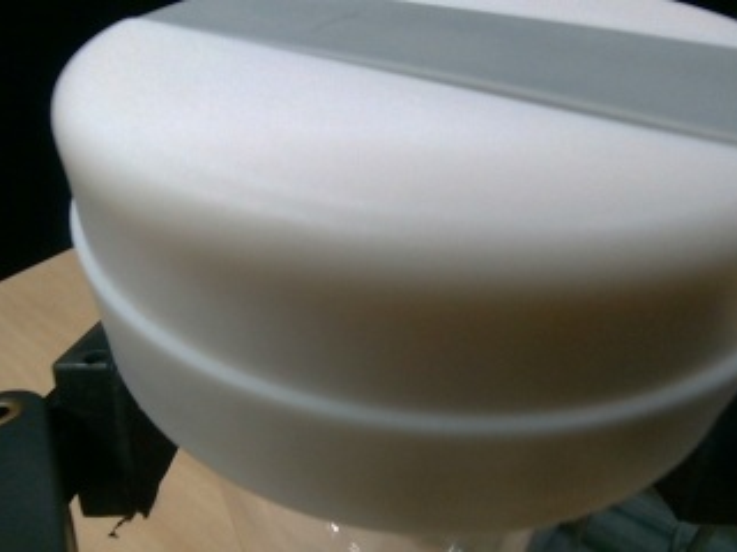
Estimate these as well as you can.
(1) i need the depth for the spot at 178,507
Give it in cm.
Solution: about 24.1 centimetres
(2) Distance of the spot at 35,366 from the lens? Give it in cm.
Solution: about 33.0 centimetres
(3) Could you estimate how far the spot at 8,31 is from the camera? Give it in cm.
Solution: about 56.8 centimetres
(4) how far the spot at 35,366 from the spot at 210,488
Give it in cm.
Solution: about 17.5 centimetres
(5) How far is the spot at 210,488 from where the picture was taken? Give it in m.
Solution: about 0.249 metres
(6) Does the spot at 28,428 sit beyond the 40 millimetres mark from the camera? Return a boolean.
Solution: true
